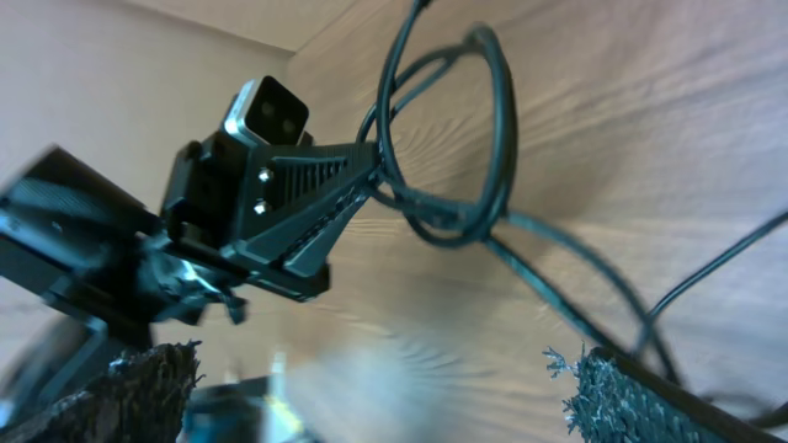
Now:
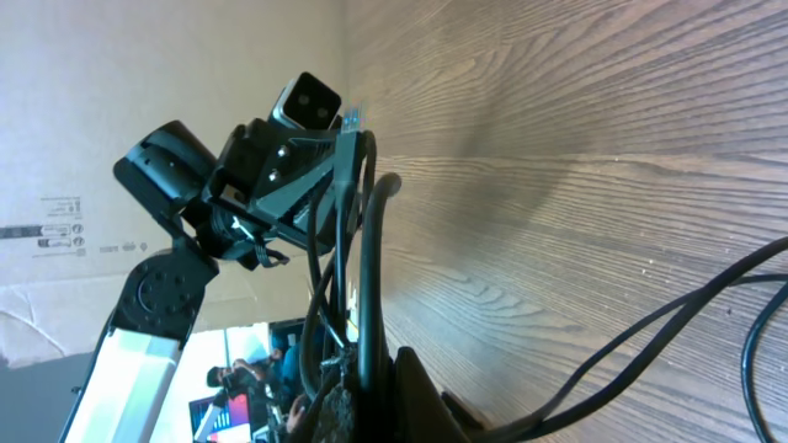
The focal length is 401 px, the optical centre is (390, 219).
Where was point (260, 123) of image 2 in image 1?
moved
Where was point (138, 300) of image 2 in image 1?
moved
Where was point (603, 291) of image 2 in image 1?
[510, 337]
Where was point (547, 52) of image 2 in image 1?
[459, 133]
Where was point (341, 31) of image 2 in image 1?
hidden
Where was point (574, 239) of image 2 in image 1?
[485, 292]
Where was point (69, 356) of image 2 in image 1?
out of view
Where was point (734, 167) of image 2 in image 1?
[597, 231]
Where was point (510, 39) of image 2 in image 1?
[430, 121]
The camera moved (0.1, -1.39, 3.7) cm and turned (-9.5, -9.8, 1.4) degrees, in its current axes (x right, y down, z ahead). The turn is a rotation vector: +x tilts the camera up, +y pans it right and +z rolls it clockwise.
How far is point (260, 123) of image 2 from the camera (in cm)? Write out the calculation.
Match in image 1: it moved, so can't triangulate
Depth ≈ 28.3 cm
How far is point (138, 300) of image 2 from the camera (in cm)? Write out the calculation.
Match in image 1: it moved, so can't triangulate
Depth ≈ 30.4 cm
